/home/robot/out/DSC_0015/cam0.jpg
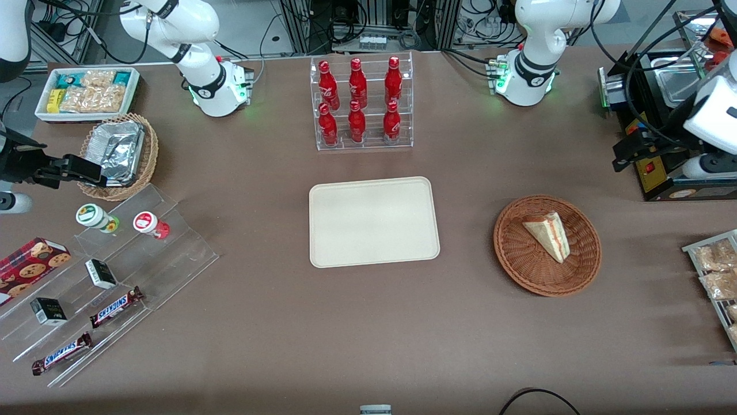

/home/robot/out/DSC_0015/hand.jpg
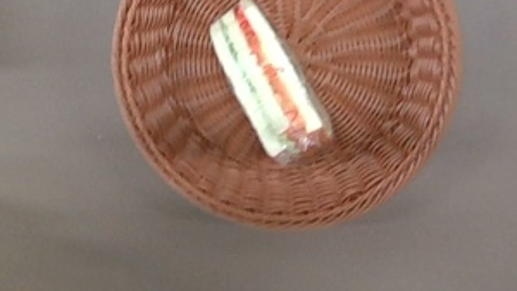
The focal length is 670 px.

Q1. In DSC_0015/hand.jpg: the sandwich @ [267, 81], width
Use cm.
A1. 5.2 centimeters

